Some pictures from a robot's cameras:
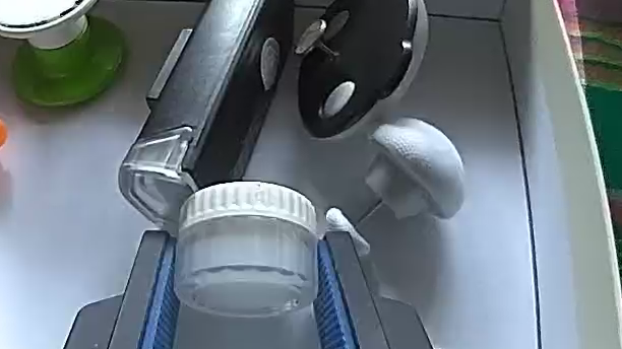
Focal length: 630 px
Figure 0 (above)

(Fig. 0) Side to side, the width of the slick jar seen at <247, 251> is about 2.6 centimetres.
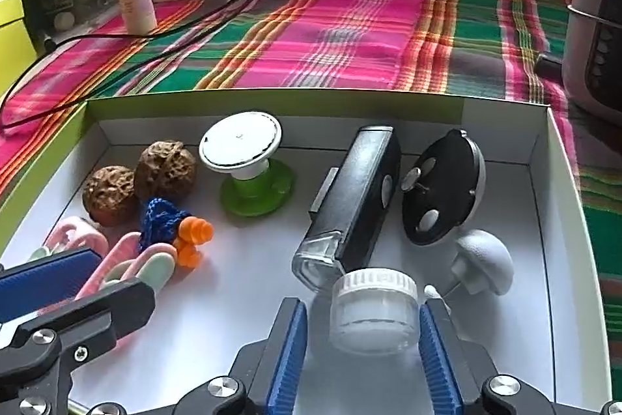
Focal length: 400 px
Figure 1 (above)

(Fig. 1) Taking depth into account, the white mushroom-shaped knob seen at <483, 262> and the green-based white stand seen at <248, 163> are 8.9 centimetres apart.
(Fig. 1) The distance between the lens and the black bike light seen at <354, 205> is 13.2 centimetres.
